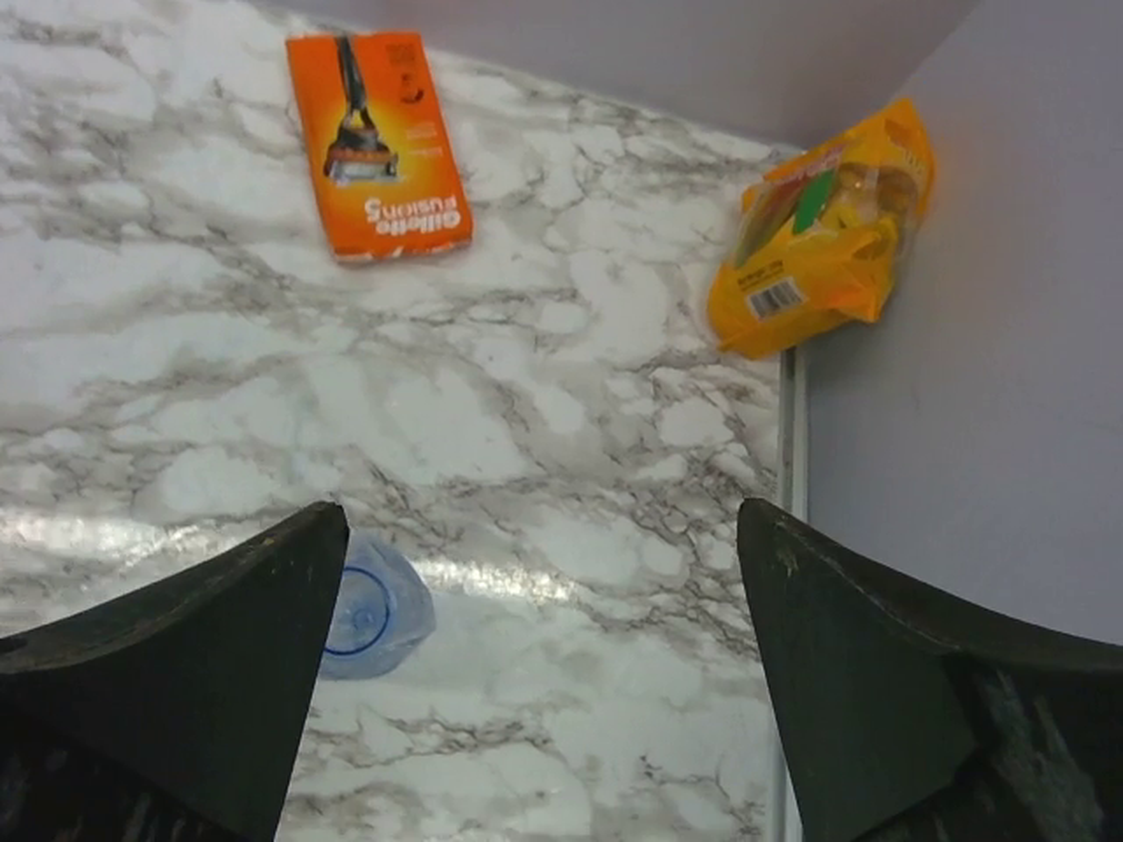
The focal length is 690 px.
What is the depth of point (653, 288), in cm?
54.0
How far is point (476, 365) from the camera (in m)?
0.489
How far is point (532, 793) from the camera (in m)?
0.423
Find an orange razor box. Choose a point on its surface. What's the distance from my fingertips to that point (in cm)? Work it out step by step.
Where the fingertips would meet: pixel (538, 515), depth ≈ 14.9 cm
Orange razor box: pixel (388, 185), depth ≈ 48.7 cm
Forward = object depth - fingertip depth = 48.7 - 14.9 = 33.8 cm
Right of the fingertips ≈ -12.0 cm
Down from the fingertips ≈ -18.9 cm
Straight-line distance = sqrt(forward^2 + right^2 + down^2) = sqrt(33.8^2 + (-12.0)^2 + (-18.9)^2) = 40.5 cm
